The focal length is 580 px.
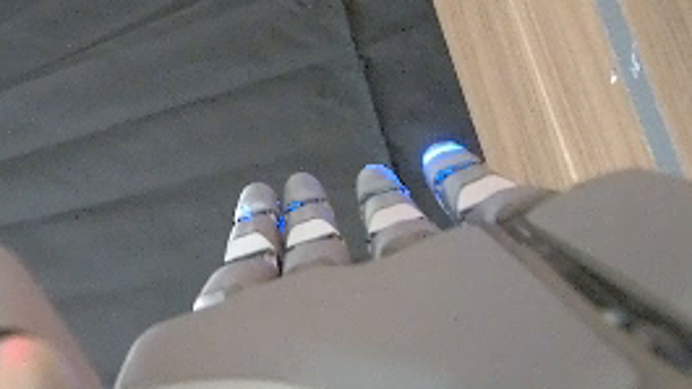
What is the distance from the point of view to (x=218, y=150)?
671 mm

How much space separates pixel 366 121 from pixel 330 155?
0.05 meters

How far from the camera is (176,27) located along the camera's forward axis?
66.1 centimetres

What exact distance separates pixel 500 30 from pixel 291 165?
0.30 metres

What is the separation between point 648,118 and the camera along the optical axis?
293mm

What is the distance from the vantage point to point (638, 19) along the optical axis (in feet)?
0.90

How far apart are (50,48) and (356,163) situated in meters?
0.41

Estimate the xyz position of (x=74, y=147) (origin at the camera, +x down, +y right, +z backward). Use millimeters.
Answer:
(-51, -344, -682)

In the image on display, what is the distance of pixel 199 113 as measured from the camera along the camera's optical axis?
0.67m

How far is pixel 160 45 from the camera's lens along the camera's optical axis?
66.4 centimetres

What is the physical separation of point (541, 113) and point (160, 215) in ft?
1.45

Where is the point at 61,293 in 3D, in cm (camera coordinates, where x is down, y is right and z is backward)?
(12.3, -36.2, -69.4)

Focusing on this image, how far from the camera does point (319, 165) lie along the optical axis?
65.8cm

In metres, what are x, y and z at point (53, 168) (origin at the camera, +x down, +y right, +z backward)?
(-0.026, -0.375, -0.685)

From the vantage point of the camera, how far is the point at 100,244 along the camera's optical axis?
2.261 ft

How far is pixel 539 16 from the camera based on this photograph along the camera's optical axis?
1.173 ft
